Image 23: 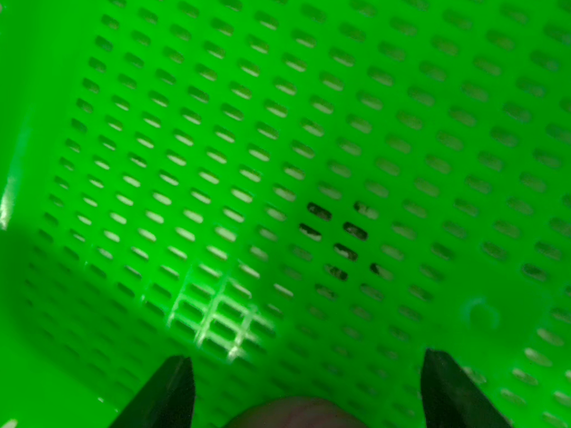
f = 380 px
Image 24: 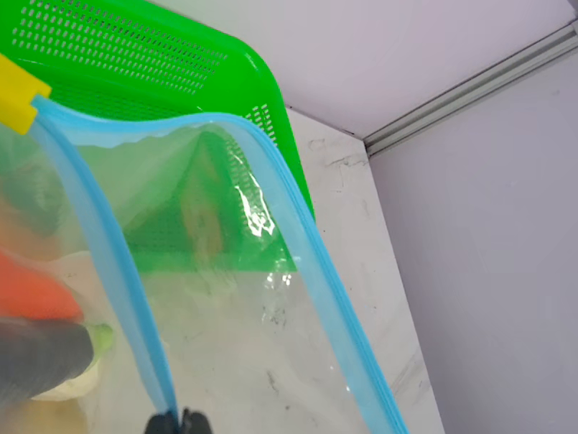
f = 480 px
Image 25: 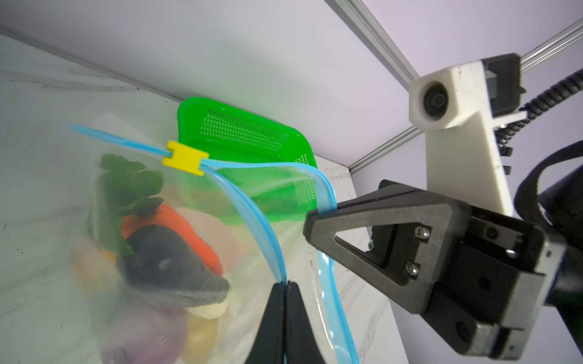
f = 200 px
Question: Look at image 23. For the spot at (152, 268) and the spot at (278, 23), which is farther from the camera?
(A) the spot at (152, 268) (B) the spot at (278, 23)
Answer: A

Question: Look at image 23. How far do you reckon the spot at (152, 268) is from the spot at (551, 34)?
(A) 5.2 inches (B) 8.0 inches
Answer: A

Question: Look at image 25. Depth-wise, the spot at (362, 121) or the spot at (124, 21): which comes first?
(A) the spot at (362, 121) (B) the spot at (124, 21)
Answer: B

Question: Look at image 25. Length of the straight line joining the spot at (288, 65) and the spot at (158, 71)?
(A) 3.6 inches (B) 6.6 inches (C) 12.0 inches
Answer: C

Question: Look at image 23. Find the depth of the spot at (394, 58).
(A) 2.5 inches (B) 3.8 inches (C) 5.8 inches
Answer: B

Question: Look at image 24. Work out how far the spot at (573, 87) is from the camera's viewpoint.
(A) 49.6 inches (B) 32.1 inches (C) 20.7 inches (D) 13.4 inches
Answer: B

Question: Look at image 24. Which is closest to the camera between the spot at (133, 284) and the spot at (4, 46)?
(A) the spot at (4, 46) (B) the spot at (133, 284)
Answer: B

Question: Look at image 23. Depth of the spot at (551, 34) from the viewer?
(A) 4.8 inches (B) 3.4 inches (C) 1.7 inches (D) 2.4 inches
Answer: B

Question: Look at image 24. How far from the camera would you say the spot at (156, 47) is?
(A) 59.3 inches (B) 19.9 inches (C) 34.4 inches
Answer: B

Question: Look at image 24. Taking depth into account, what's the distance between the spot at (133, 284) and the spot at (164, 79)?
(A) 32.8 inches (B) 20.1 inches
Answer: B

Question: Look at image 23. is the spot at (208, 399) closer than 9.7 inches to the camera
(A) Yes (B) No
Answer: A

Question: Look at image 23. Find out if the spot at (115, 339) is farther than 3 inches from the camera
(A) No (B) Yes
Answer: B

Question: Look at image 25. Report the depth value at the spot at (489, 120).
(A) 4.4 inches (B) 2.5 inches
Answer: A

